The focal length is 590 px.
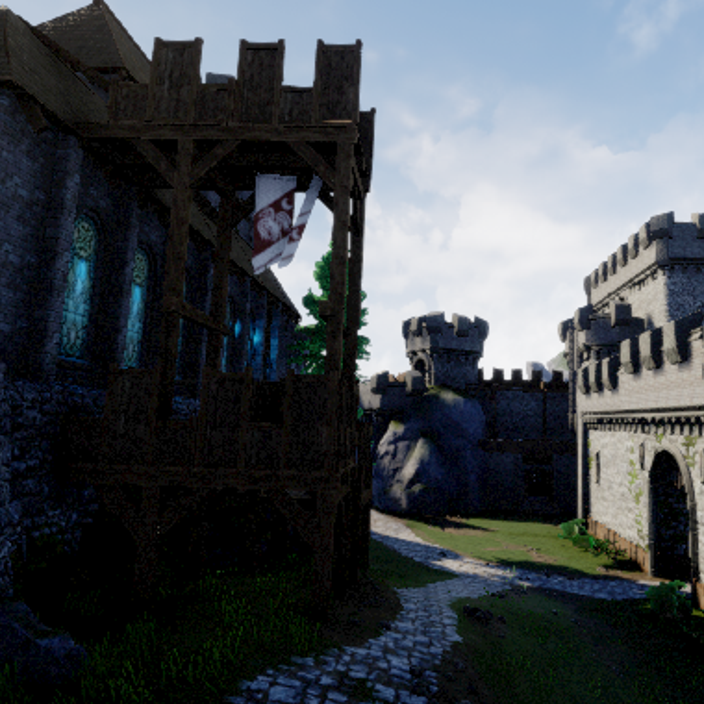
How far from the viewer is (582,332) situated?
1987 inches

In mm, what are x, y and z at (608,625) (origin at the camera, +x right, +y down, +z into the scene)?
(9520, 10073, 21501)

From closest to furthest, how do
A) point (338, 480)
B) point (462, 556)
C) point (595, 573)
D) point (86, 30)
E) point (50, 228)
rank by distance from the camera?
point (338, 480) → point (50, 228) → point (86, 30) → point (595, 573) → point (462, 556)

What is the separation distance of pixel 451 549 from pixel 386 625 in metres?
23.4

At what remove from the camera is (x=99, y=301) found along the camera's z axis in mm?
16873

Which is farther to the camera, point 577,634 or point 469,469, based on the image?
point 469,469

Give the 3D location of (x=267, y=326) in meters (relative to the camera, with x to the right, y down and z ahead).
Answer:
(-4.56, -1.43, 33.59)

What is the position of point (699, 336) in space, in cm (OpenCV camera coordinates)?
(1444, -65, 2329)

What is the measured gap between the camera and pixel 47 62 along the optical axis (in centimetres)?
1579

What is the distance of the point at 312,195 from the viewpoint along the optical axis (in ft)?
53.7

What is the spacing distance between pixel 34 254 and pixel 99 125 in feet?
11.4

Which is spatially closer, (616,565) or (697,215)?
(616,565)

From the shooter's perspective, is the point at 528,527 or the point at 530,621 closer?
the point at 530,621

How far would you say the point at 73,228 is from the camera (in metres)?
14.9

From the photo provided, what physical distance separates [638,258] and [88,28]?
139 ft

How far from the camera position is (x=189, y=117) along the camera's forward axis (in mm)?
14389

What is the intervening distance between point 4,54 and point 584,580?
2985cm

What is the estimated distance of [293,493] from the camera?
63.0 ft

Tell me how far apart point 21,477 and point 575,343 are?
50403 millimetres

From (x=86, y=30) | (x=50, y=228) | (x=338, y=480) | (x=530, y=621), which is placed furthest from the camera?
(x=86, y=30)

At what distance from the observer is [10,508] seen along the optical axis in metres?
11.9

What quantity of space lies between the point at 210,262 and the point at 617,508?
91.9 ft

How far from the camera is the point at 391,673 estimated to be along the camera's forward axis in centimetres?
1057
